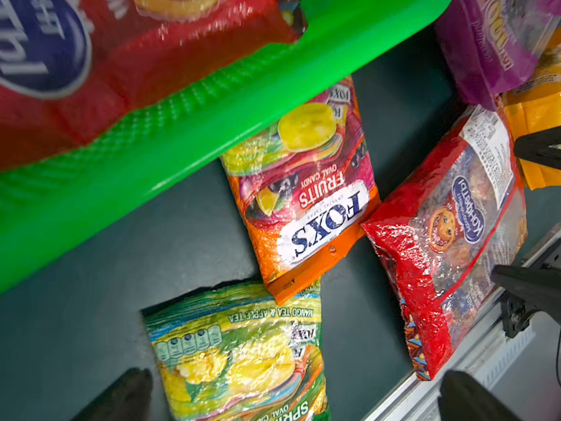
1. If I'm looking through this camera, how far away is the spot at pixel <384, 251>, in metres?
About 0.273 m from the camera.
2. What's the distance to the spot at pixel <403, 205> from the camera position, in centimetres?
Estimated at 27.9 cm.
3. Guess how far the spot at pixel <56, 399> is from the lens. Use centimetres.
It's about 20.1 cm away.
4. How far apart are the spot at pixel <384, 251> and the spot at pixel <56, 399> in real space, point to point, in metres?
Looks like 0.247 m.
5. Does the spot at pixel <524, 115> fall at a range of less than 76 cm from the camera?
Yes.
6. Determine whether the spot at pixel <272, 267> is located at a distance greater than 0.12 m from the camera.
Yes.
